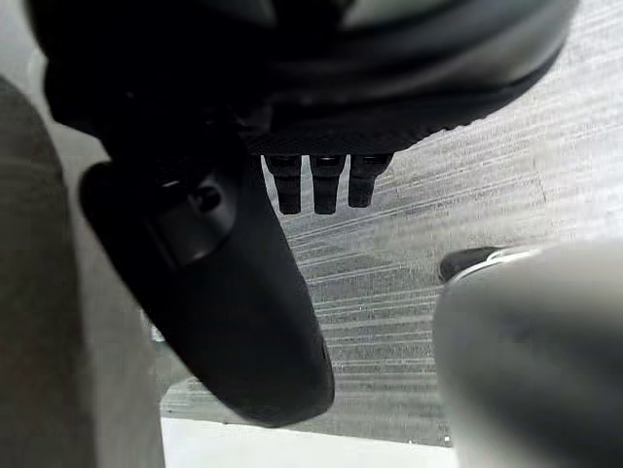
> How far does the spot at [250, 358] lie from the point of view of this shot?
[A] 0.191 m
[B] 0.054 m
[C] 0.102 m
B
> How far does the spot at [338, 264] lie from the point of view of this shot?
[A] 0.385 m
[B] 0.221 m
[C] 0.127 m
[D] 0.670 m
D
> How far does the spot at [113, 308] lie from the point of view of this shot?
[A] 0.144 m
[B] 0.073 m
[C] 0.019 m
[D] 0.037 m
B
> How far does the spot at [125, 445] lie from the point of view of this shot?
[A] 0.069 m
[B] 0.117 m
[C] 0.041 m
A
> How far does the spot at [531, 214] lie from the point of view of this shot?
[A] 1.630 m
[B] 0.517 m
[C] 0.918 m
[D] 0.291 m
B
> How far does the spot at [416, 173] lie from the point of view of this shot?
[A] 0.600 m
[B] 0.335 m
A
